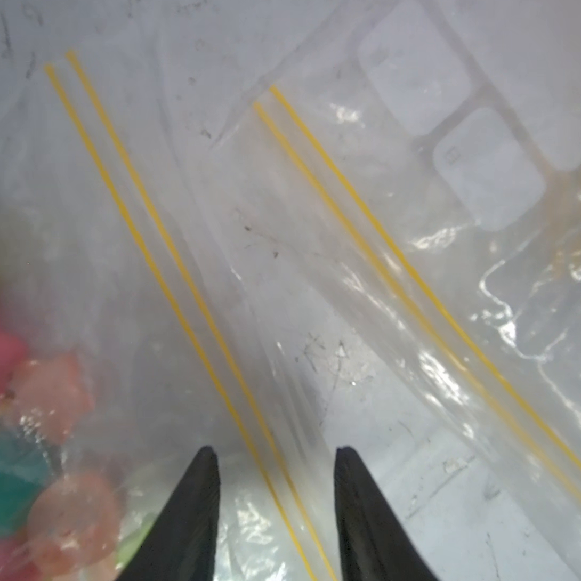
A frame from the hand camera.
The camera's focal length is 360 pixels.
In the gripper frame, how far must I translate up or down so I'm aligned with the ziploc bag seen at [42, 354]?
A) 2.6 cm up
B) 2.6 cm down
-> A
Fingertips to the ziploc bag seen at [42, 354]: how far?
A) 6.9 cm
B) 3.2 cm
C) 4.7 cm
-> A
